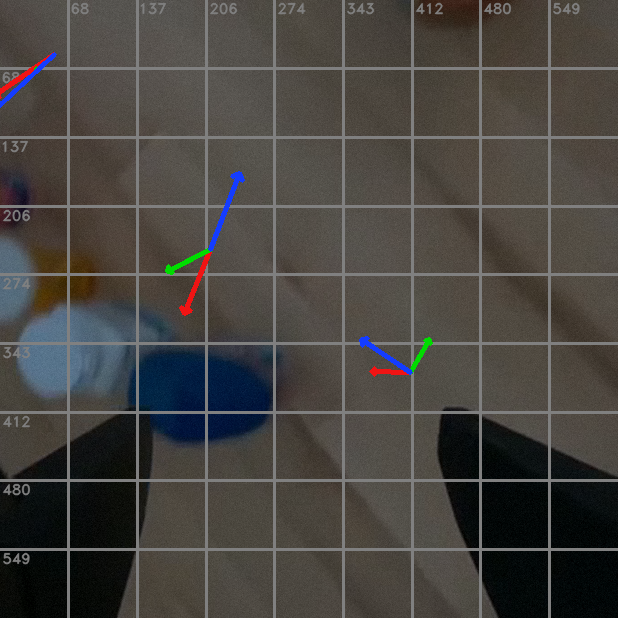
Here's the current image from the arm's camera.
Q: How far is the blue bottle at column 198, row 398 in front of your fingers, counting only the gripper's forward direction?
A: about 5.1 inches
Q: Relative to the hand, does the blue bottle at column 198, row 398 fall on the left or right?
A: left
